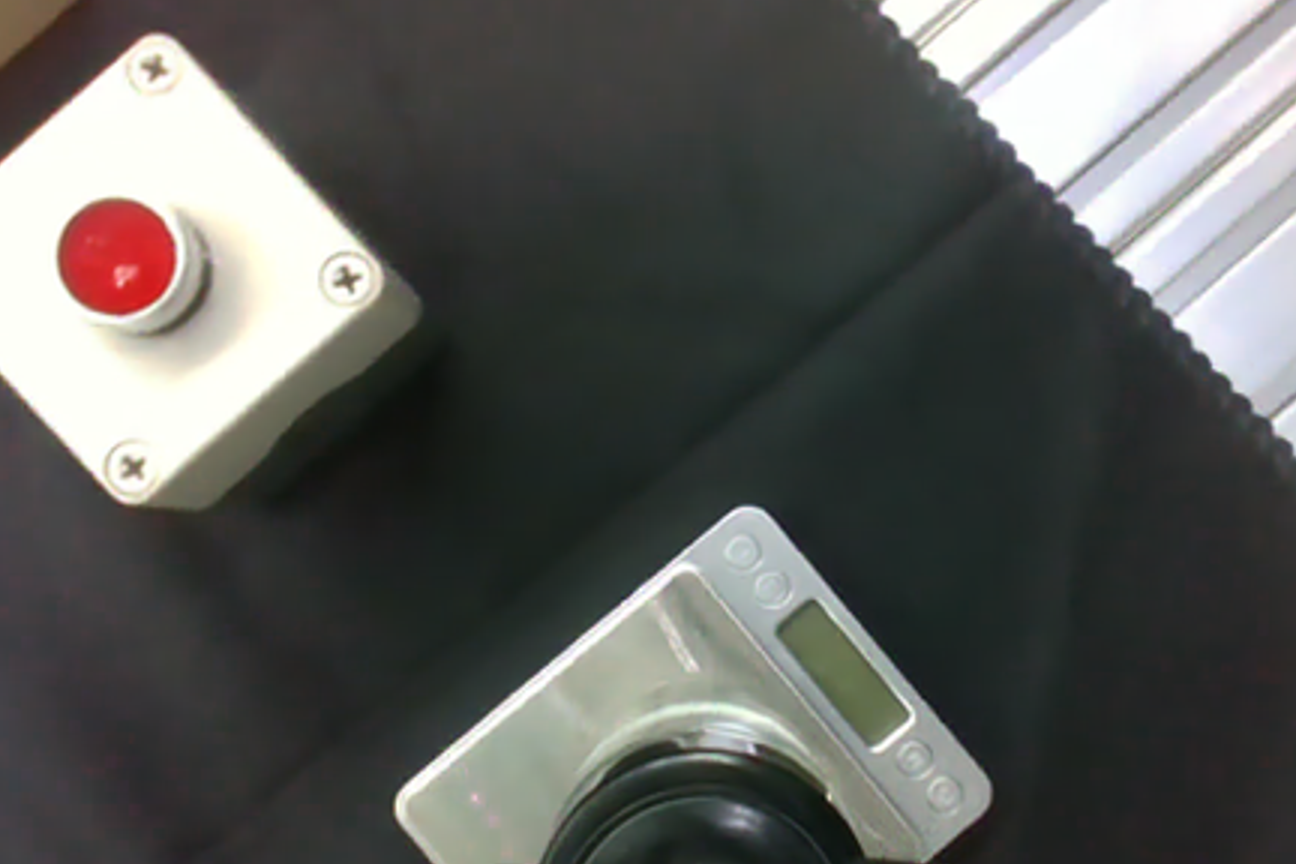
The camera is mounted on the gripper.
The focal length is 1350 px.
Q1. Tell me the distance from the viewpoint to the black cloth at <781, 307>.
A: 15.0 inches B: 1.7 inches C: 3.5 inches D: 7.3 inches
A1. A

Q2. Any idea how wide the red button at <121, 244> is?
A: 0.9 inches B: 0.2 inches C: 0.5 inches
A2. A

